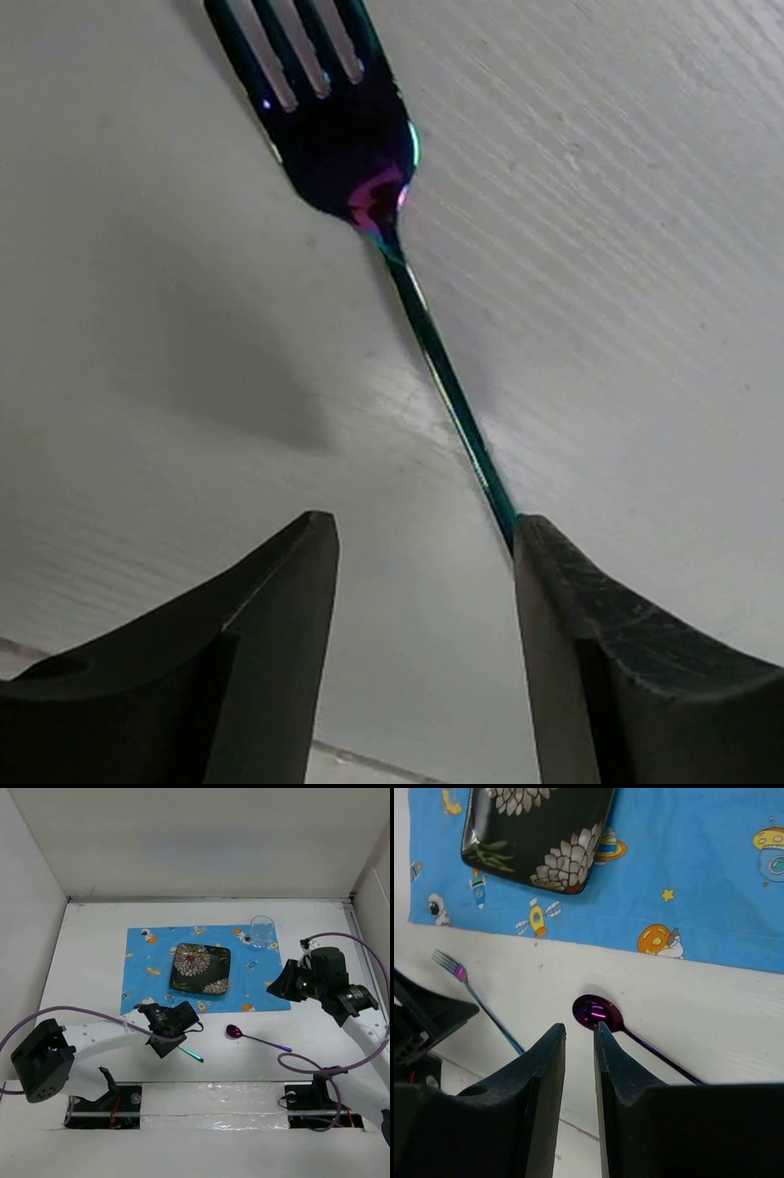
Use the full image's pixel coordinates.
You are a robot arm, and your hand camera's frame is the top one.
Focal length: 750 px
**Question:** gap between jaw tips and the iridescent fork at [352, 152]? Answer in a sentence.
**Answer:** The Euclidean distance from the gripper fingertips to the iridescent fork at [352, 152] is 2.8in.

